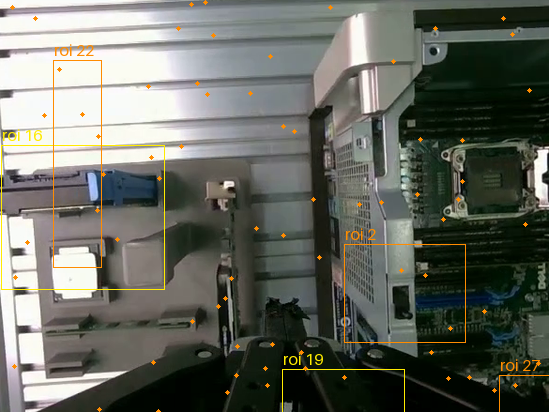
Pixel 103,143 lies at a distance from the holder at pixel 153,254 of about 193 mm.
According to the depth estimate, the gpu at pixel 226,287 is 299 mm from the camera.
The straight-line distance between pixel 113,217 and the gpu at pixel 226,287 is 149 mm.
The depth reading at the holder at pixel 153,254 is 230 mm.
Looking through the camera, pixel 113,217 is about 364 mm away.
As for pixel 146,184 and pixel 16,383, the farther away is pixel 16,383.
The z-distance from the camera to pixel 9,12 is 361 mm.
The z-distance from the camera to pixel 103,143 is 368 mm.
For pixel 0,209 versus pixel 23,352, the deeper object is pixel 23,352.
